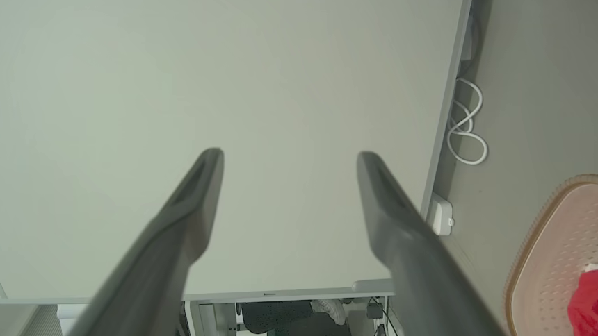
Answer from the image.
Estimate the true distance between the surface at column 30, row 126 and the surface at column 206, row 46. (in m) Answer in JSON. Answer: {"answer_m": 0.430}
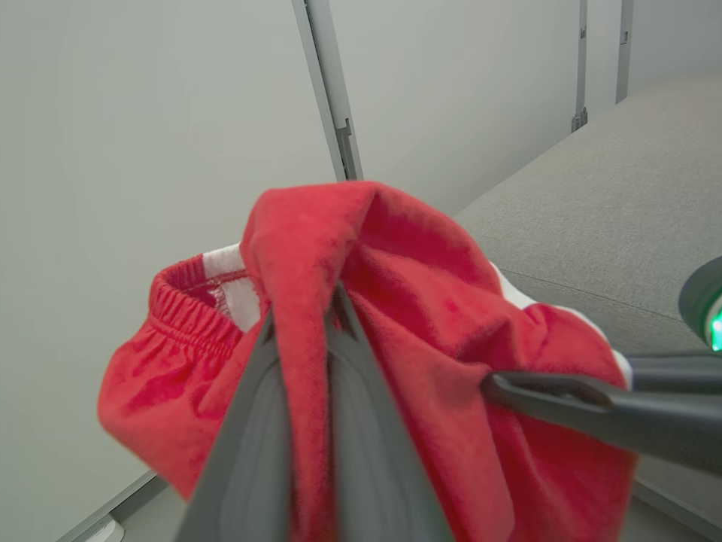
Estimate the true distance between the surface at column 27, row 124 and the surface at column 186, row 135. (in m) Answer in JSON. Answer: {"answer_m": 0.204}
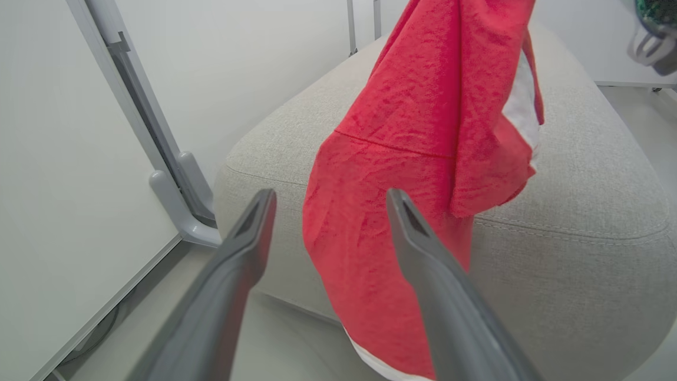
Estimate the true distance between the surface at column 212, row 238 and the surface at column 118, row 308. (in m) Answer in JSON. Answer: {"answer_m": 0.246}
